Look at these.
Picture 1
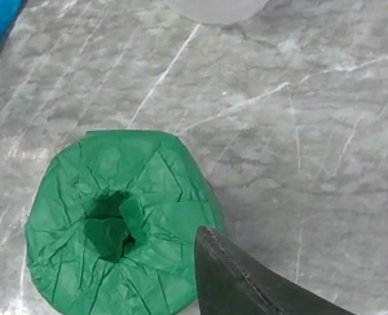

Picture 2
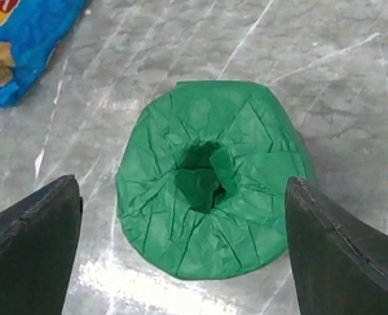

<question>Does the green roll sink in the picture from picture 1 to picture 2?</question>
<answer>No</answer>
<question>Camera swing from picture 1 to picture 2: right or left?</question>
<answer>Left</answer>
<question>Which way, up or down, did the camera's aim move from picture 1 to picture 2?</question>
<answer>Down</answer>
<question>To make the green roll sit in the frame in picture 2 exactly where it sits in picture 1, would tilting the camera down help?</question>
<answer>No</answer>
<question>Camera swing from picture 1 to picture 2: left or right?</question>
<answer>Left</answer>
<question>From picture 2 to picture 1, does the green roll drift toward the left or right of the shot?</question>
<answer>Left</answer>
